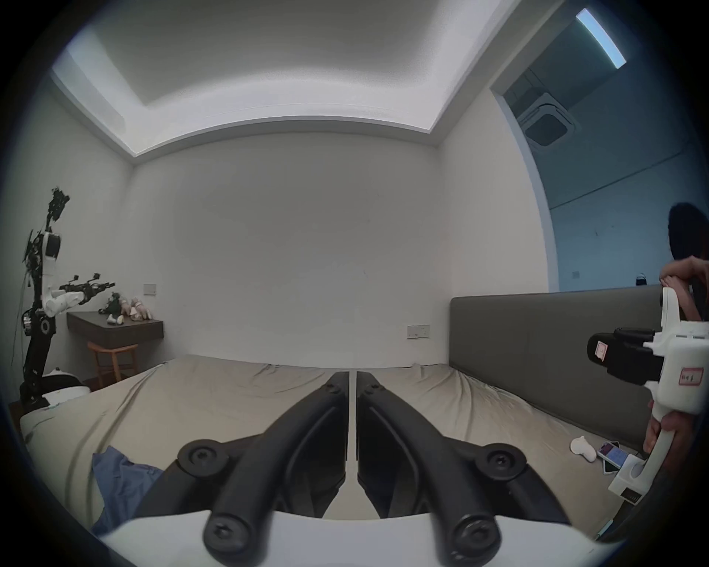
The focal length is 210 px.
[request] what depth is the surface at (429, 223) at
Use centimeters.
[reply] approx. 148cm
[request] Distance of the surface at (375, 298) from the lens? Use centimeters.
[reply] approx. 140cm
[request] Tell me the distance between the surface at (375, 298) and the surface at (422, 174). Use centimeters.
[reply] approx. 108cm
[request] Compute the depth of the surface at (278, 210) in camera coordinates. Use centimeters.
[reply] approx. 138cm
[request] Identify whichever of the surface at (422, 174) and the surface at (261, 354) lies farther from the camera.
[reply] the surface at (422, 174)
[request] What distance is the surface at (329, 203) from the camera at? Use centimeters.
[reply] approx. 142cm
